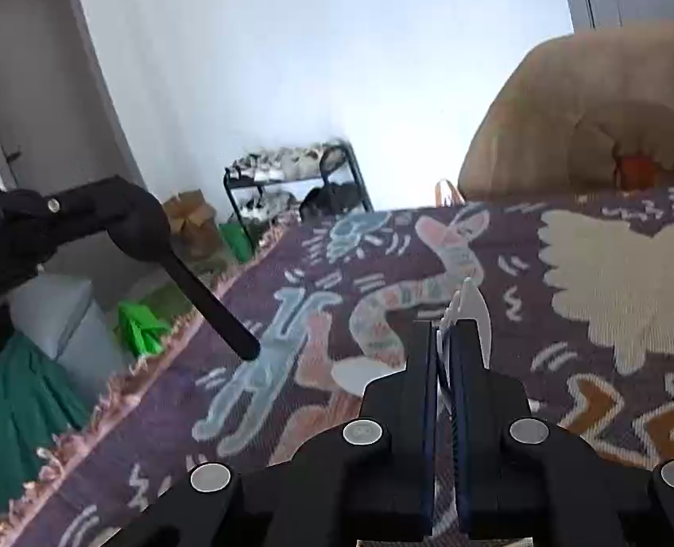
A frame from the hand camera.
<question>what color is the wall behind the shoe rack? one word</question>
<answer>White</answer>
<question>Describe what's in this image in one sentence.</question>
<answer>A black gripper holds white plastic cutlery over a patterned cloth with woven animal figures, with a tan padded seat, a shoe rack and a white wall in the background.</answer>
<question>What's the distance to the tan chair at pixel (648, 111) from the camera position?</question>
<answer>554 mm</answer>
